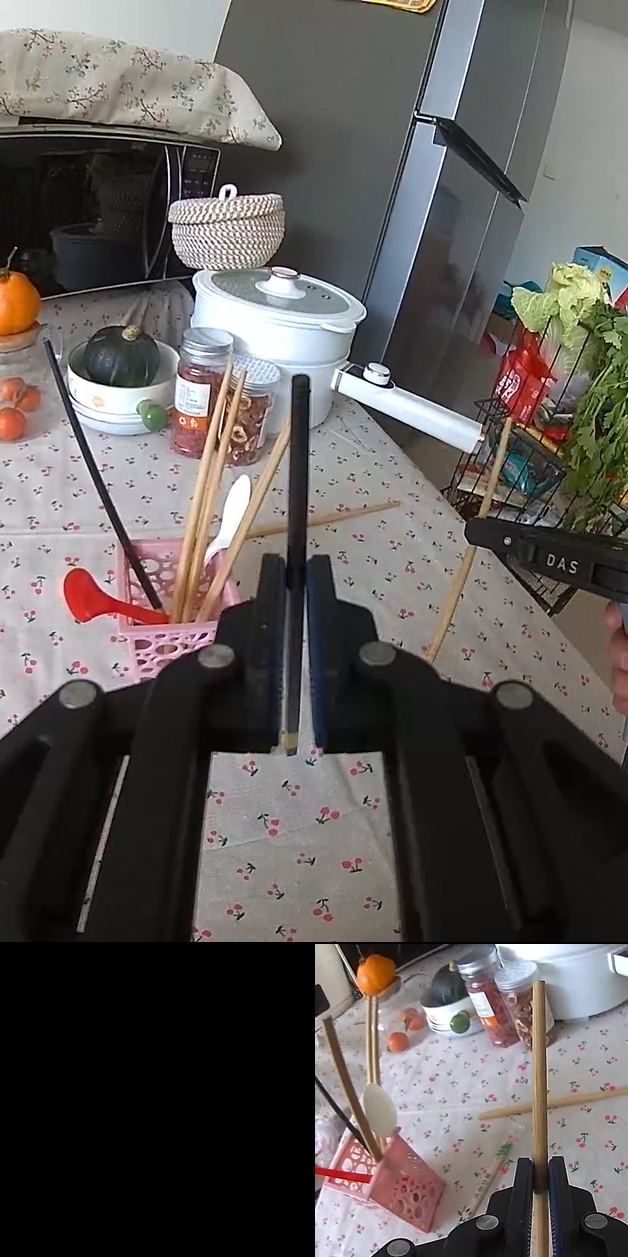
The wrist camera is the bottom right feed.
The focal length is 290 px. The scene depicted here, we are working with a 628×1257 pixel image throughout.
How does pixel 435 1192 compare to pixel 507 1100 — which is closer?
pixel 435 1192

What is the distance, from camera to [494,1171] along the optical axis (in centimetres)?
30.2

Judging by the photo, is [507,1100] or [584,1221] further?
[507,1100]

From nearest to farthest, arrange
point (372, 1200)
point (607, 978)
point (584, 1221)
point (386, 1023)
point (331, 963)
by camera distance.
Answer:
point (584, 1221), point (372, 1200), point (607, 978), point (386, 1023), point (331, 963)

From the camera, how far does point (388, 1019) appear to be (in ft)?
1.772

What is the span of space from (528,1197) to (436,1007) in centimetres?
42.2

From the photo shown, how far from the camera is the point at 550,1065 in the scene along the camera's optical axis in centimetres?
37.3

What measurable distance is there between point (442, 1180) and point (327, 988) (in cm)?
58.9

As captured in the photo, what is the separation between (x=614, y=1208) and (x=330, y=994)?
745mm

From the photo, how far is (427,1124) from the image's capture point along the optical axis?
40.0 cm

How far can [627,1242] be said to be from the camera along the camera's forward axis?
0.063 m

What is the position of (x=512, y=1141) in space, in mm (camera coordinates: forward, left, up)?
(323, -46, -46)

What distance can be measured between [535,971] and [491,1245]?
0.331m

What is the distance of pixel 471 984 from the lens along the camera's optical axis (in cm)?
37.6

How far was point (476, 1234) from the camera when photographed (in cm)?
7.4

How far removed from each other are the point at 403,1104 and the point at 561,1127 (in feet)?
0.837

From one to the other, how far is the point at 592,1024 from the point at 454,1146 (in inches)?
10.35

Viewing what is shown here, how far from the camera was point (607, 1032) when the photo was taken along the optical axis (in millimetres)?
369

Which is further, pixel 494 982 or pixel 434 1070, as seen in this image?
pixel 434 1070

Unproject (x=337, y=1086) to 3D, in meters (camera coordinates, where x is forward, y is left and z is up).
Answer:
(0.752, 0.382, 0.036)

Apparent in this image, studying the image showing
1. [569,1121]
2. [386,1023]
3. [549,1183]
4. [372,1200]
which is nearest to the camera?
[549,1183]

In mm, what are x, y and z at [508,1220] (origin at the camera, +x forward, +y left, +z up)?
(81, -10, -36)

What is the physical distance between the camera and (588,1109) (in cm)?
30.4
